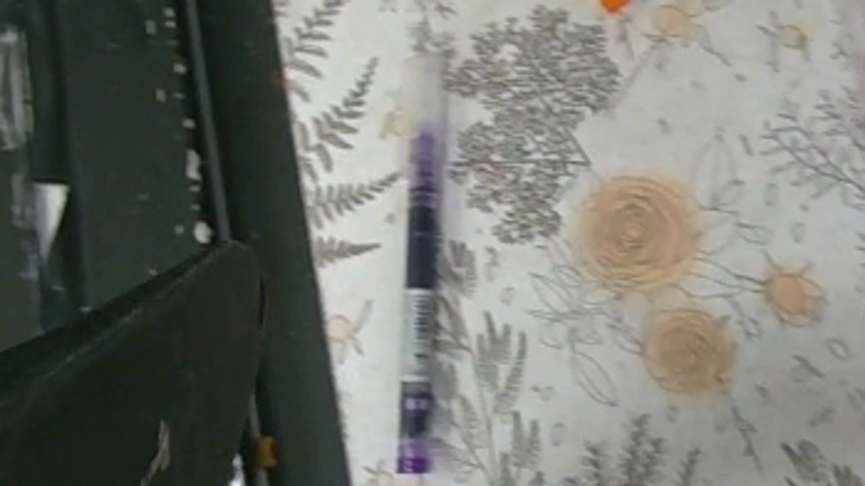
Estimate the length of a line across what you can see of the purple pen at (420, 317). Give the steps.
Actual span ≈ 14.2 cm
Opposite edges: (416, 472), (427, 56)
Span in the image = √((427 - 416)² + (472 - 56)²) = 416 px
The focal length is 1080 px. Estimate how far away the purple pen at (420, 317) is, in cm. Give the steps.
Distance from the camera = focal length · actual span / span in the image = 1080 · 14.2 / 416 = 36.9 cm
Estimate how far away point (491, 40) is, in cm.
38.5
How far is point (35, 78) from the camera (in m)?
0.396
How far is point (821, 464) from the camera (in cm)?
33.1
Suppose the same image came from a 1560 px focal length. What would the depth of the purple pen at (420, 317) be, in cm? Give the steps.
Distance from the camera = focal length · actual span / span in the image = 1560 · 14.2 / 416 = 53.2 cm
